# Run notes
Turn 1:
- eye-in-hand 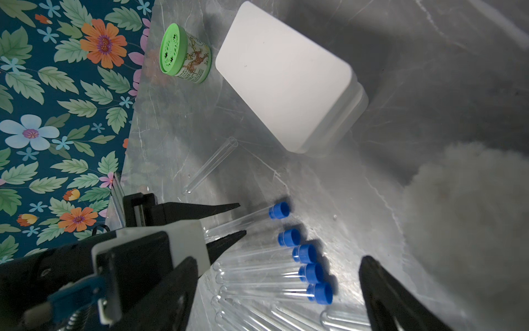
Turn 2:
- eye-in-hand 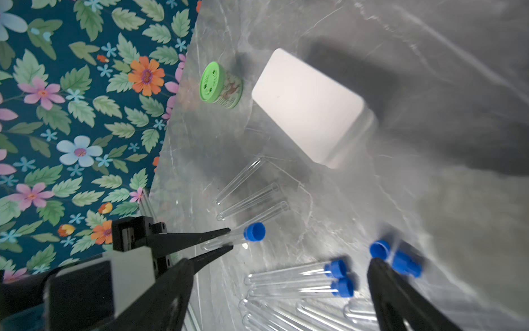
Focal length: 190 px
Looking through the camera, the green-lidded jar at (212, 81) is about 339 mm away.
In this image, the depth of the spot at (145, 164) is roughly 685 mm.
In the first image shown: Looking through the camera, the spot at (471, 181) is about 117 mm away.
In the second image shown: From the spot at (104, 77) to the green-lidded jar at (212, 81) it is 412 mm.
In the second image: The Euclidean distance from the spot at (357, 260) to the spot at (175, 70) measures 687 mm.
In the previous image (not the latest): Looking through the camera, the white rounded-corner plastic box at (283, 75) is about 142 mm away.
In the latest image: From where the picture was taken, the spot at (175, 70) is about 622 mm away.
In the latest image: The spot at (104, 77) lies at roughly 541 mm from the camera.
